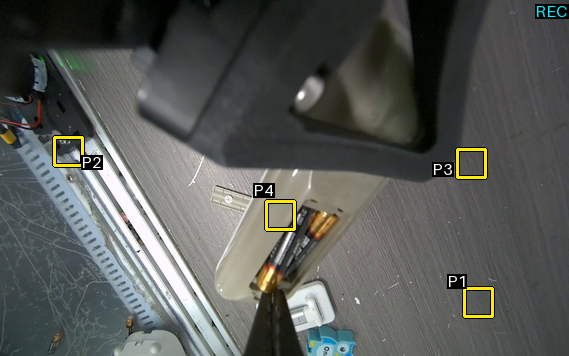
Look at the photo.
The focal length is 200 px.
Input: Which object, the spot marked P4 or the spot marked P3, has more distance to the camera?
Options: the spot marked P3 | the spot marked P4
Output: the spot marked P3
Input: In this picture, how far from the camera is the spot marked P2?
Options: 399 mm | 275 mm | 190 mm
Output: 275 mm
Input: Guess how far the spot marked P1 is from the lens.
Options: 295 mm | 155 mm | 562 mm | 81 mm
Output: 295 mm
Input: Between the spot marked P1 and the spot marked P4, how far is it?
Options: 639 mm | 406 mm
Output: 406 mm
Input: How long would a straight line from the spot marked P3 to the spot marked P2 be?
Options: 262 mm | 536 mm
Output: 536 mm
